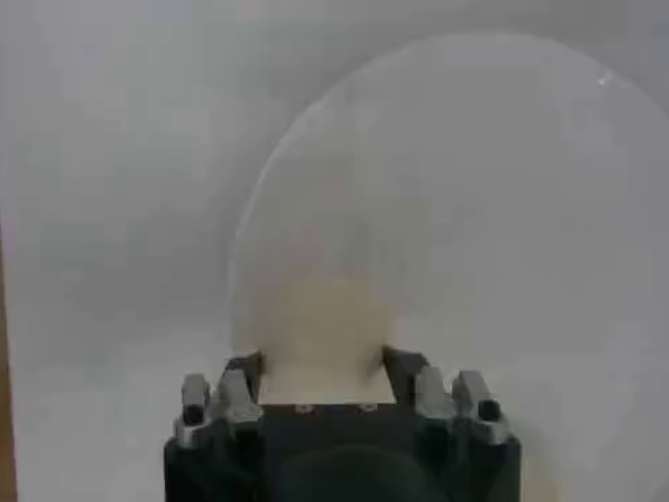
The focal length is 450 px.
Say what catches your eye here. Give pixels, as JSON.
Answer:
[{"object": "baozi", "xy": [324, 326]}]

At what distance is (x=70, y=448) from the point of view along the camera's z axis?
236 millimetres

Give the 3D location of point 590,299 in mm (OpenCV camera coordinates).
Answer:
(163, 31, 293)

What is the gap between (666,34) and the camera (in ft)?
0.989

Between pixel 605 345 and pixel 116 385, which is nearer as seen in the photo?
pixel 116 385

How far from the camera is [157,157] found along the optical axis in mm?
242

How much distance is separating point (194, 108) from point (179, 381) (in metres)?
0.154

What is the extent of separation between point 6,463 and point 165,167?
3.397 feet

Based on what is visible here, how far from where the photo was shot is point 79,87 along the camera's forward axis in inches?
9.21

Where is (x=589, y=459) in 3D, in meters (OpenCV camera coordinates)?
(0.165, 0.135, 0.296)

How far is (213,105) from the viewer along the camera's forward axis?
248 millimetres

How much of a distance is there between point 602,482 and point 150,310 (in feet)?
1.011

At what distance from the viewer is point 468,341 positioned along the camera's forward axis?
278 millimetres

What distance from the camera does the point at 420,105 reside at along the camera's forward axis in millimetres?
265

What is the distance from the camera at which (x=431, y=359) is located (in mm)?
274

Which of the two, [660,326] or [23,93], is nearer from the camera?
[23,93]

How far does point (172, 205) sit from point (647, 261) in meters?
0.301

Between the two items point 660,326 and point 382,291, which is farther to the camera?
point 660,326
